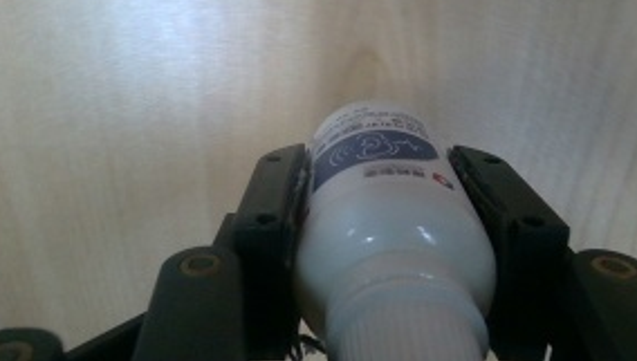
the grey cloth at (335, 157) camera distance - Not found
